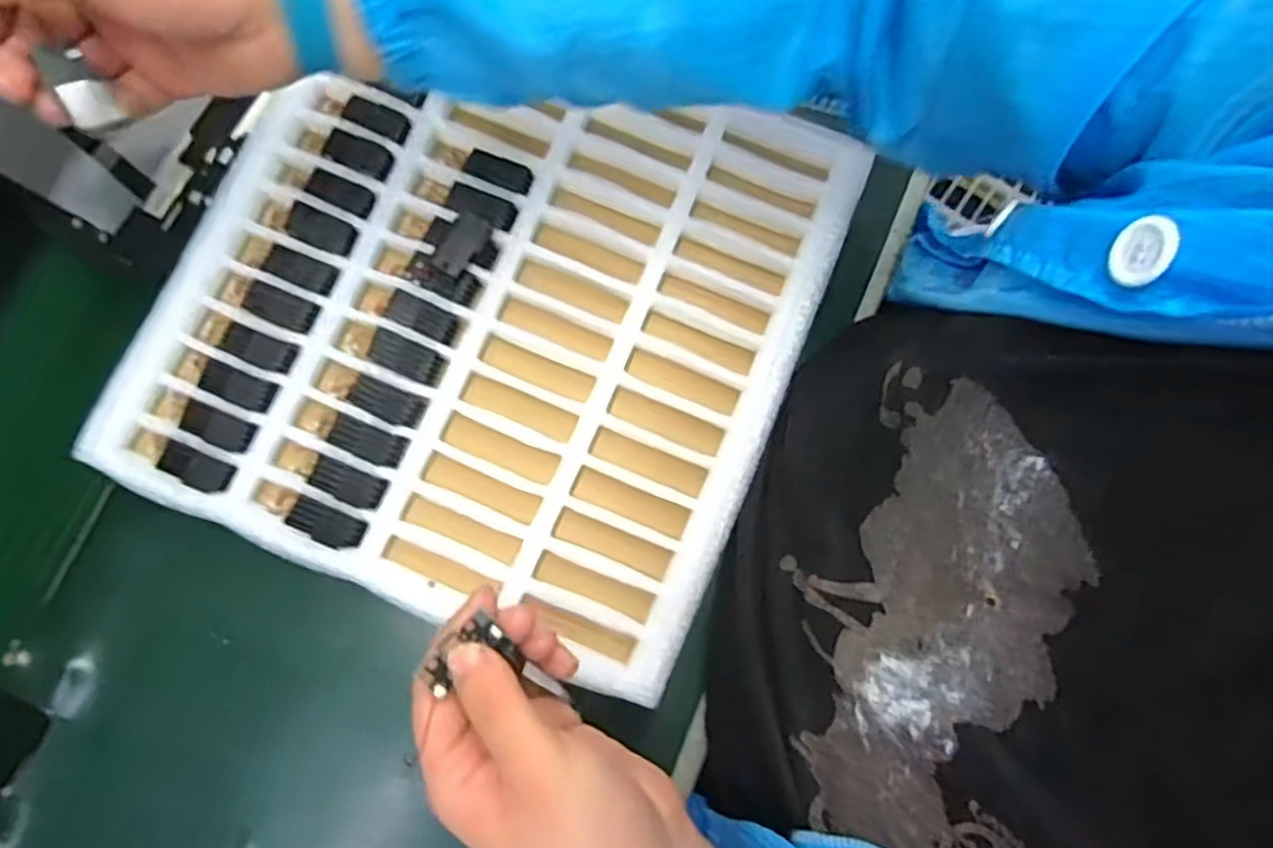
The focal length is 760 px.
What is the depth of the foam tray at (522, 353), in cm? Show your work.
Edge pixels: (208, 201), (766, 434)
True span ~ 34.8 cm
Apparent span = sqrt((766 - 208)**2 + (434 - 201)**2) = 605 px
Depth = focal length * true span / apparent span = 760 * 34.8 / 605 = 43.7 cm
